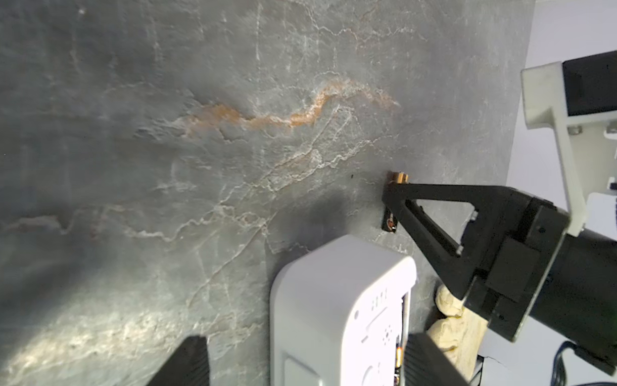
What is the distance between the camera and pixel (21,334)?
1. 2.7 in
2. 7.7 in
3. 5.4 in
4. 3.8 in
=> 4
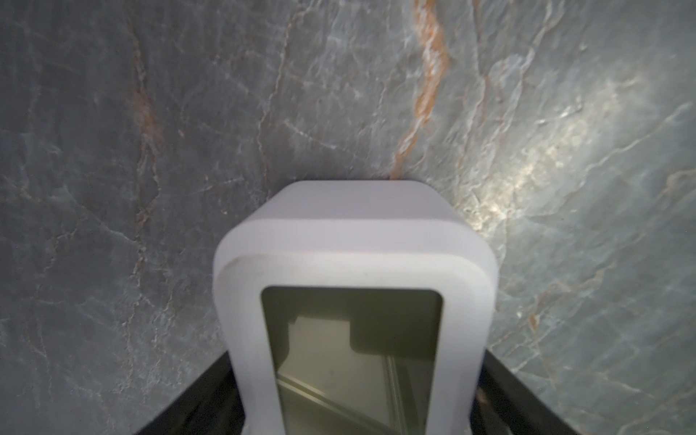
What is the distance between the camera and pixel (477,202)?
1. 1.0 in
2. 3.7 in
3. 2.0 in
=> 2
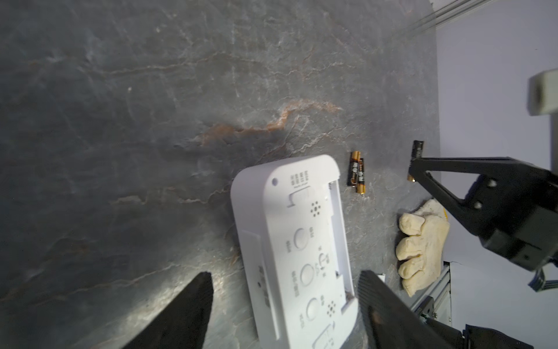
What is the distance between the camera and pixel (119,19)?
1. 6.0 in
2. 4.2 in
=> 2
